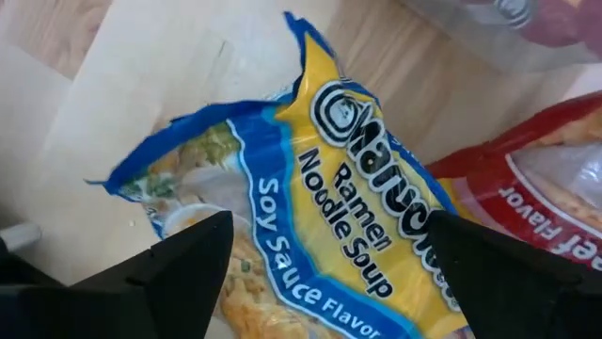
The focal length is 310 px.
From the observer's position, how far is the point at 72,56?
0.126 meters

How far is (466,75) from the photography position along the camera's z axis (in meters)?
0.127

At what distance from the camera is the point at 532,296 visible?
0.211 feet

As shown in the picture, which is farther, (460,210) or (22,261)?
(22,261)

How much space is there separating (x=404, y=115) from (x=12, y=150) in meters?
0.174

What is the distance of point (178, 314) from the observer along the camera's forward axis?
0.070m

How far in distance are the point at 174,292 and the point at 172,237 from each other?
0.018m

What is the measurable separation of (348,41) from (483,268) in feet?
0.313

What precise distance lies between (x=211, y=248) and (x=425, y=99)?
0.104m

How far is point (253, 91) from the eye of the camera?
129mm

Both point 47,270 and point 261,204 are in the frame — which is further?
point 47,270

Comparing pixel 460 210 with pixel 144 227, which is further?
pixel 144 227

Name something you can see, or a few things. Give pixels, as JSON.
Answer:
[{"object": "red packet", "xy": [540, 192]}]

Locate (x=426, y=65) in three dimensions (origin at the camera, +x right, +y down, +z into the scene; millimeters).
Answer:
(51, -45, 127)

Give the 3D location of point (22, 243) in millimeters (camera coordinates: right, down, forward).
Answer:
(-134, 34, 143)

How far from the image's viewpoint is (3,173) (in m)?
0.136

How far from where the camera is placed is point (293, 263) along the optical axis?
0.342ft

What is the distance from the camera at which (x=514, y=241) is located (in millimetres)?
78
